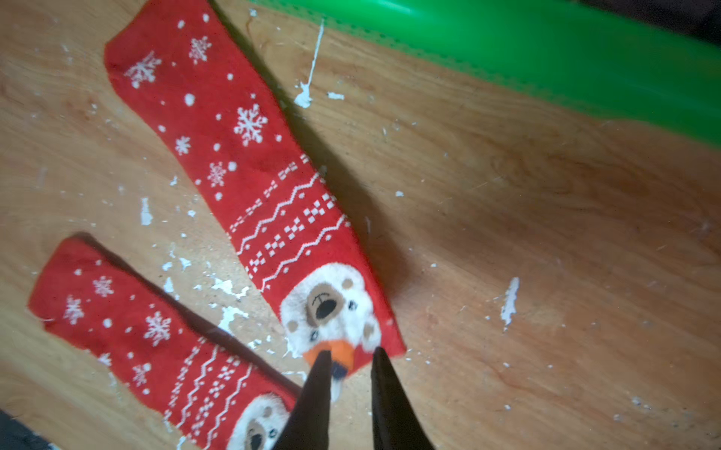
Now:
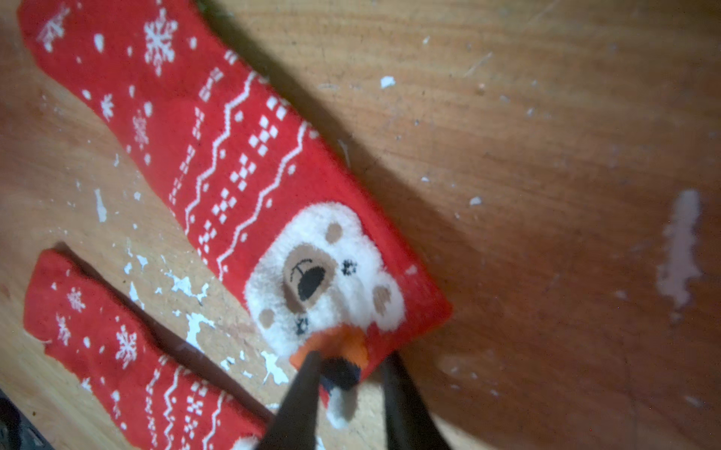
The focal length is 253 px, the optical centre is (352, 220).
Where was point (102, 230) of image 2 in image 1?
[143, 231]
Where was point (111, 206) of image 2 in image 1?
[159, 214]
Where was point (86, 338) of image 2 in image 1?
[107, 319]
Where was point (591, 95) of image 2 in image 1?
[488, 229]
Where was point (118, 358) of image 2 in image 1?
[147, 337]
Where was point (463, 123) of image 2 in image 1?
[434, 226]
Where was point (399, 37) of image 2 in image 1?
[409, 173]
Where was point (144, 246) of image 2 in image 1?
[189, 252]
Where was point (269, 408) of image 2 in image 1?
[284, 374]
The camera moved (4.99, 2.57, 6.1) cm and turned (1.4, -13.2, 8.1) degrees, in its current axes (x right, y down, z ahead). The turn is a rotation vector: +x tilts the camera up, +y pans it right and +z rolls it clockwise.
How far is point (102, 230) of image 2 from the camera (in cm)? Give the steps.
Match in image 1: (143, 231)
Lens distortion: small
Corrected for the turn = (143, 231) rotated by (-1.4, 13.2, -8.1) degrees = (229, 257)
Disparity in x = 229 - 102 = 127 px
Pixels from centre = 229 - 352 = -123 px
Depth = (focal length * move right - pixels from centre * move ahead) / disparity = (253 * 4.99 - (-123) * 6.1) / 127 = (1262.47 - (-750.3)) / 127 = 2012.77 / 127 = 15.8 cm
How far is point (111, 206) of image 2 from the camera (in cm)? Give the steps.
Match in image 1: (159, 214)
Lens distortion: small
Corrected for the turn = (159, 214) rotated by (-1.4, 13.2, -8.1) degrees = (240, 241)
Disparity in x = 240 - 111 = 129 px
Pixels from centre = 240 - 352 = -112 px
Depth = (focal length * move right - pixels from centre * move ahead) / disparity = (253 * 4.99 - (-112) * 6.1) / 129 = (1262.47 - (-683.2)) / 129 = 1945.67 / 129 = 15.1 cm
